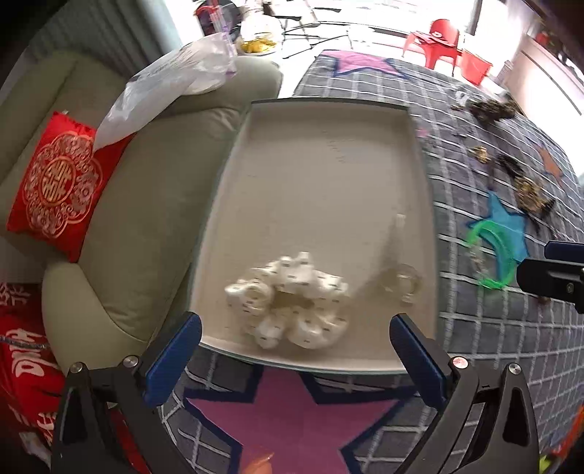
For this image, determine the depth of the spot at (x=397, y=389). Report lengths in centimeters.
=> It's roughly 16.1 centimetres from the lens.
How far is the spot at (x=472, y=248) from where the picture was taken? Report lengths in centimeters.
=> Looks like 19.2 centimetres.
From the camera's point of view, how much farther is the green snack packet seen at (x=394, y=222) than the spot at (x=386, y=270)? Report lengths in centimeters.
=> I can't tell, because I don't see any green snack packet.
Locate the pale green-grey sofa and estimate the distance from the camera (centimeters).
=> (x=153, y=204), 37.7 centimetres
